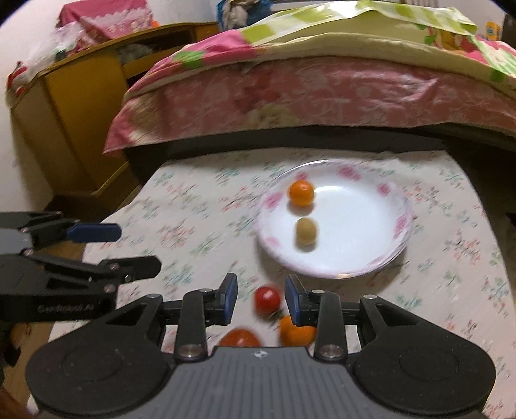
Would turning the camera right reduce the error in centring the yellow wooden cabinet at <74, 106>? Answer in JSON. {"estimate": "no"}
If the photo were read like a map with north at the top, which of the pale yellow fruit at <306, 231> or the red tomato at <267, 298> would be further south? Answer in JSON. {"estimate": "the red tomato"}
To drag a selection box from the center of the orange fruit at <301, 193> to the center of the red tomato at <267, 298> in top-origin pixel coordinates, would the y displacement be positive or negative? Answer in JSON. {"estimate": "positive"}
